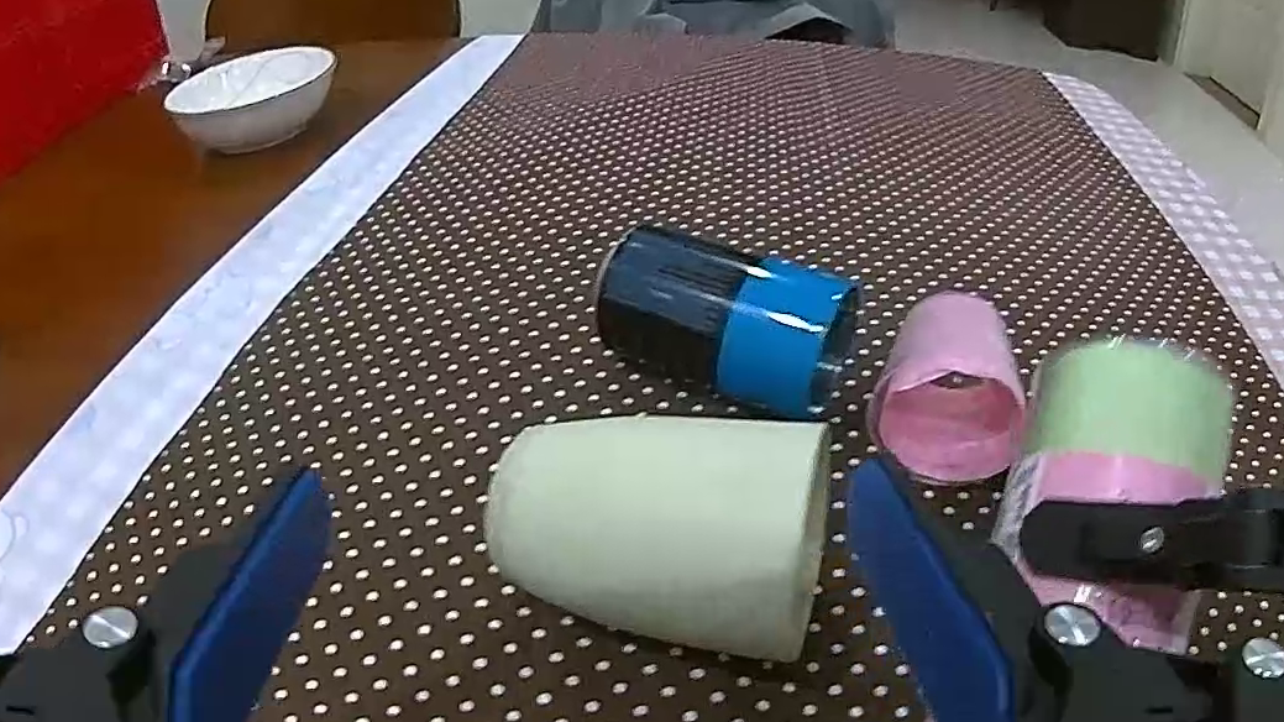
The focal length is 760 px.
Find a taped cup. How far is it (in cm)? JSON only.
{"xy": [723, 325], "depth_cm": 31.3}
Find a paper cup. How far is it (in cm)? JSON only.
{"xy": [661, 535], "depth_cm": 21.1}
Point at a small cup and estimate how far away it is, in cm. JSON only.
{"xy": [946, 393], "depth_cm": 29.2}
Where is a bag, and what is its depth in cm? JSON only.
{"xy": [19, 47], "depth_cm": 65.2}
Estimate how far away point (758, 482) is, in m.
0.21
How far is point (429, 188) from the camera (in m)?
0.55
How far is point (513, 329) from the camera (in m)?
0.40
